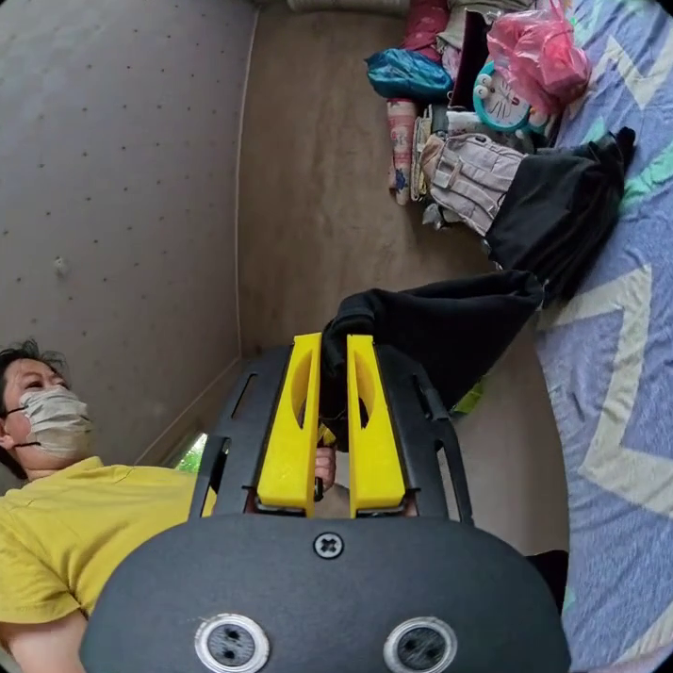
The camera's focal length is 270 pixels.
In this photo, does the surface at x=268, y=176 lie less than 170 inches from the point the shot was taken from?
yep
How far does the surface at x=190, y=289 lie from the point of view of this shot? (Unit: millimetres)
~2112 millimetres
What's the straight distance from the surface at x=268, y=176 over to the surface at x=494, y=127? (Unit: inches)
~73.9 inches
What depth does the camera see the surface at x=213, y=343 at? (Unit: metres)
~2.645 metres
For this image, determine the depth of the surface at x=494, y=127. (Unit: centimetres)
~65.0 centimetres
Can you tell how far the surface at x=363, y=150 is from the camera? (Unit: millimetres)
~1683 millimetres
